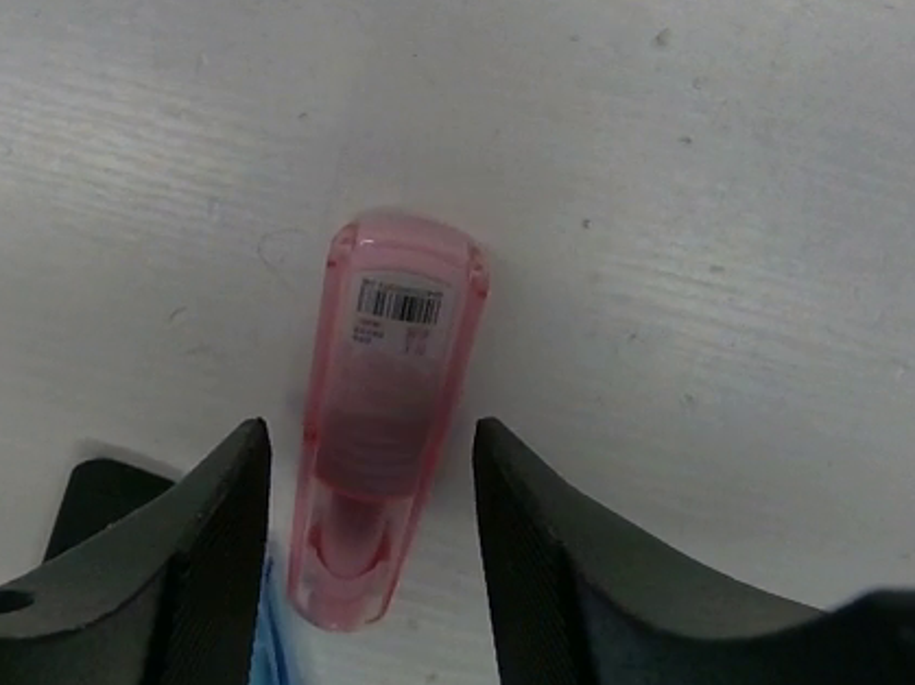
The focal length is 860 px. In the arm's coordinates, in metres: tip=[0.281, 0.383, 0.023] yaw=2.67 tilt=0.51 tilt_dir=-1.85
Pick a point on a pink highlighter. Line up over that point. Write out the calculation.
Pink highlighter: at (405, 275)
Spot straight below the gripper: (373, 419)
Offset right in the picture ≈ 0.005 m
Offset up in the picture ≈ 0.027 m
Picture right, in the arm's axes = (cos(yaw), sin(yaw)) = (cos(2.67), sin(2.67)) = (-0.891, 0.454)
Picture up, in the arm's axes = (-sin(yaw), cos(yaw)) = (-0.454, -0.891)
Move = offset right × picture right + offset up × picture up = 0.005 × (-0.891, 0.454) + 0.027 × (-0.454, -0.891) = (-0.017, -0.022) m
Target = tip + move = (0.281, 0.383) + (-0.017, -0.022) = (0.264, 0.361) m
Distance to move = √((-0.017)² + (-0.022)²) = 0.028 m
Already lined up (within 0.02 m)? 0.028 ≥ 0.02, so no
